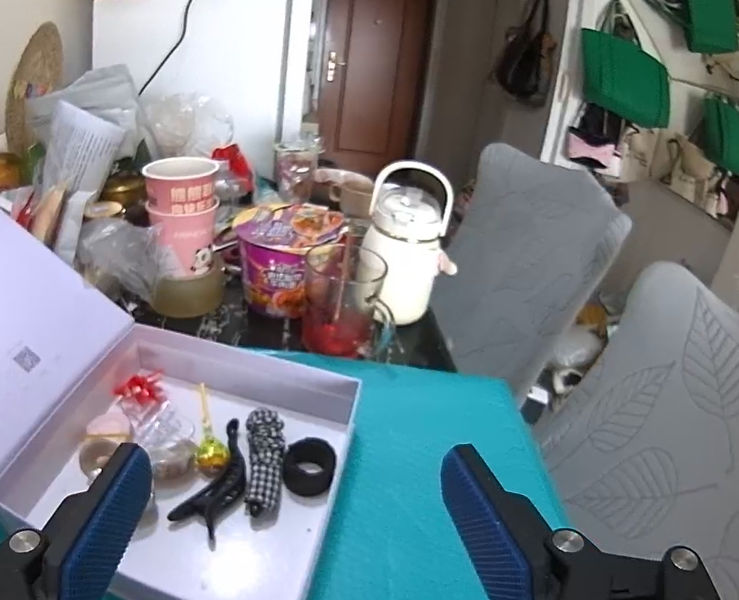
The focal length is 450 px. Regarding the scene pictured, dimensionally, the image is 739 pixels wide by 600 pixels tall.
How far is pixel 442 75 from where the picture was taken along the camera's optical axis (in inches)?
130.15

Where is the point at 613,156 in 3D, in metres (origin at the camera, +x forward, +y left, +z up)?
(1.616, -1.043, 0.605)

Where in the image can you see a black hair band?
(310, 466)

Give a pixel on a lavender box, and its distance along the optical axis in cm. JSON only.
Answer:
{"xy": [344, 390], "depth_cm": 37.8}

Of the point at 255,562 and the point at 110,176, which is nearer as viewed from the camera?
the point at 255,562

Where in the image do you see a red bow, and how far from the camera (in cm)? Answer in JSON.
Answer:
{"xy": [137, 387], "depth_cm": 35.7}

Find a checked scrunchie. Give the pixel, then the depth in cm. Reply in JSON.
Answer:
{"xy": [265, 453], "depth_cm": 32.0}

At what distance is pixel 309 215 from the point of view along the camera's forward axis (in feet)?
1.859

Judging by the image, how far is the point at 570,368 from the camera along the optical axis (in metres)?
1.676

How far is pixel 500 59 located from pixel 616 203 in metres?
0.914

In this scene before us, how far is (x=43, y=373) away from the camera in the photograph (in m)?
0.280

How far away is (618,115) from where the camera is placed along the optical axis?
1.536 metres

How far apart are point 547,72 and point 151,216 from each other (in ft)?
6.416

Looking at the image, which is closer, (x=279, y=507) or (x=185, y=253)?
(x=279, y=507)

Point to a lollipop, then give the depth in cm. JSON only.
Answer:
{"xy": [210, 451], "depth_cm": 31.5}

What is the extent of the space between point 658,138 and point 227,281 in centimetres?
211.4

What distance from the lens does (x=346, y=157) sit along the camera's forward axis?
3.867 metres

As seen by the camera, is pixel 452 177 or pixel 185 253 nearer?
pixel 185 253

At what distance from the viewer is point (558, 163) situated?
1748 millimetres

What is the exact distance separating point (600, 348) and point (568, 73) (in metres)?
1.141

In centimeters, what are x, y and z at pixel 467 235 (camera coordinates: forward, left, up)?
(92.6, -20.9, 13.5)

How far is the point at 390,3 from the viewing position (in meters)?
3.211
